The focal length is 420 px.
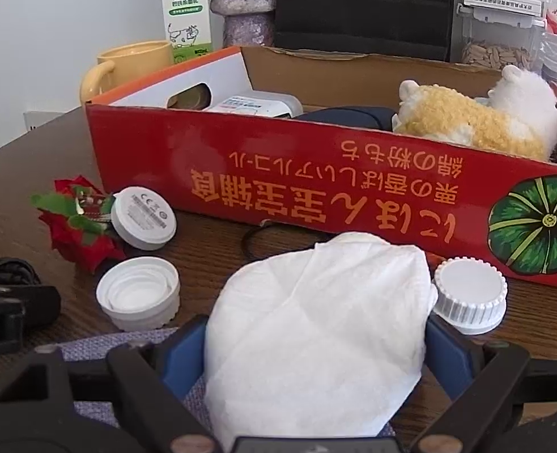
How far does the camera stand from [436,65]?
0.360 m

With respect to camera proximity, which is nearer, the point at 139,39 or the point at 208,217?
the point at 208,217

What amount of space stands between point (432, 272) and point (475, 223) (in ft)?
0.108

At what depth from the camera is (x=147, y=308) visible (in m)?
0.182

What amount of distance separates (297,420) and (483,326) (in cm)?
11.3

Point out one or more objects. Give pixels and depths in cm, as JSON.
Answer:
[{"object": "crumpled white tissue", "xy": [318, 313], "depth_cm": 12.4}, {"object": "plush toy", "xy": [483, 120], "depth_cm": 22.0}, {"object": "red cardboard box", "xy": [318, 177], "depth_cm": 21.6}]

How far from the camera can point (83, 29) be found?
0.894m

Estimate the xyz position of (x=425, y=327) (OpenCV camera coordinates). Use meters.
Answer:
(0.045, 0.031, 0.122)

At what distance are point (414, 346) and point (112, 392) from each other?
84 millimetres

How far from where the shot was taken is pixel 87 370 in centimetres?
8.4

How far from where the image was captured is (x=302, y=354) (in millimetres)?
114

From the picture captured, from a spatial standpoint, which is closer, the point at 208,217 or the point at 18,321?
the point at 18,321

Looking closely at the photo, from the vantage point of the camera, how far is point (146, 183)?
0.271 metres

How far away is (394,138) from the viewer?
0.187 meters

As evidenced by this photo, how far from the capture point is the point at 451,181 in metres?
0.186

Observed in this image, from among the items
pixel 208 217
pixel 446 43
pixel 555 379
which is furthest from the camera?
pixel 446 43

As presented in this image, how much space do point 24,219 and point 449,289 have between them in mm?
297

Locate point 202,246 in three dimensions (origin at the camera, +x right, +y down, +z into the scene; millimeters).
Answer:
(-45, 12, 244)
